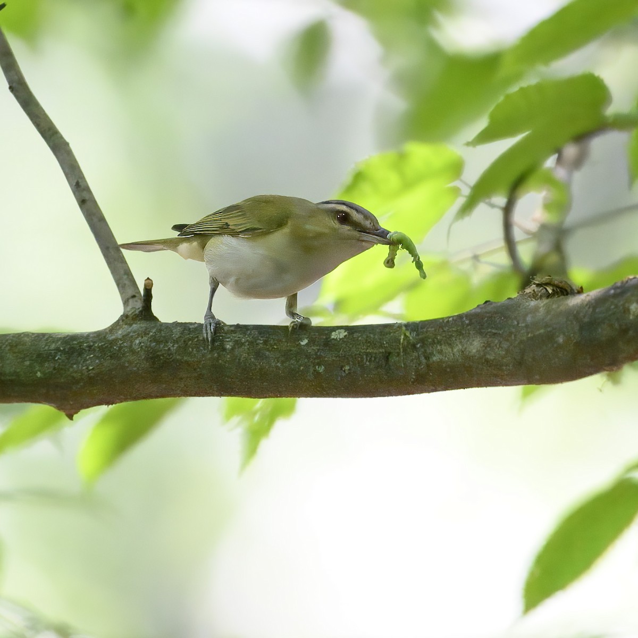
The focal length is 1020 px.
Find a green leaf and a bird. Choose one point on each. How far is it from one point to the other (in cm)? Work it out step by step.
Green leaf: pixel (400, 210), depth ≈ 44.0 cm
Bird: pixel (271, 246), depth ≈ 50.8 cm
Offset across the image ≈ 6.0 cm
Depth offset = 50.8 - 44.0 = 6.8 cm
Straight-line distance = √(offset across the image² + depth offset²) = √(6.0² + 6.8²) = 9.1 cm
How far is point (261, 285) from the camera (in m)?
0.502
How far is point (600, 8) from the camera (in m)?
0.361
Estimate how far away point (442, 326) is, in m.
0.380
